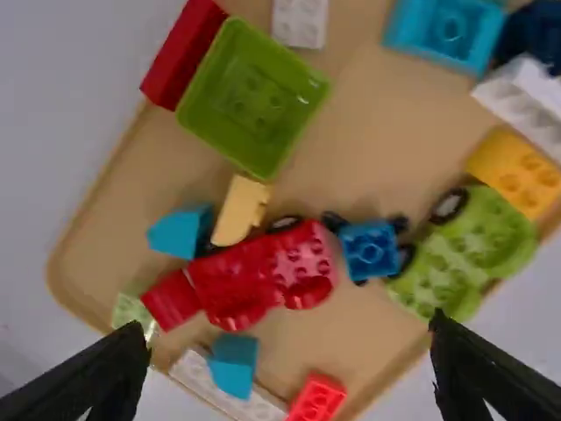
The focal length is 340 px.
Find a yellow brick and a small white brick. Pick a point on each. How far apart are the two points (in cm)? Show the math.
Yellow brick: at (516, 172), depth ≈ 20.9 cm
Small white brick: at (301, 21), depth ≈ 20.7 cm
Gap in the image plane ≈ 16.2 cm
Depth gap = 20.9 - 20.7 = 0.2 cm
Distance = √(gap in the image plane² + depth gap²) = √(16.2² + 0.2²) = 16.2 cm
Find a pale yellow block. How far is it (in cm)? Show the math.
Location: (237, 211)
Edge pixels: (221, 207), (260, 221)
Span in pixels = √((260 - 221)² + (221 - 207)²) = 41 px
Physical span ≈ 2.6 cm
Depth = focal length · physical span / span in pixels = 340 · 2.6 / 41 = 21.6 cm
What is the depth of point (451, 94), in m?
0.215
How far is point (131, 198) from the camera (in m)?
0.249
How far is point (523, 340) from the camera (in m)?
0.262
